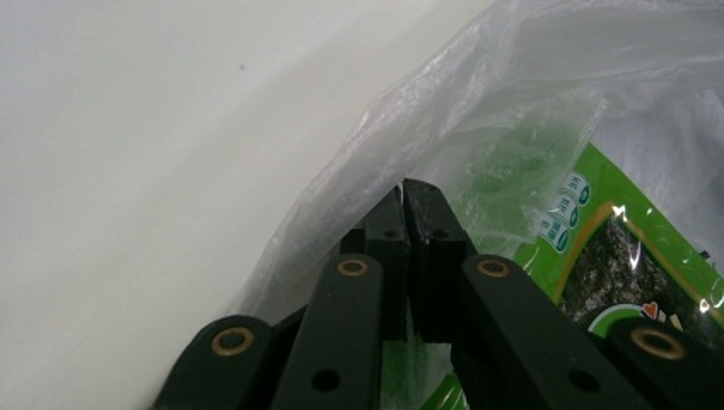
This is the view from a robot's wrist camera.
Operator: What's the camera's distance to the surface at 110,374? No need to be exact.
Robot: Roughly 84 mm.
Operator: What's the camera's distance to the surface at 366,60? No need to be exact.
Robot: Roughly 131 mm.
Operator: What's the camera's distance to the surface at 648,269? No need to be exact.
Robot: Roughly 139 mm.
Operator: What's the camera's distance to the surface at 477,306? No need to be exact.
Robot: Roughly 65 mm.
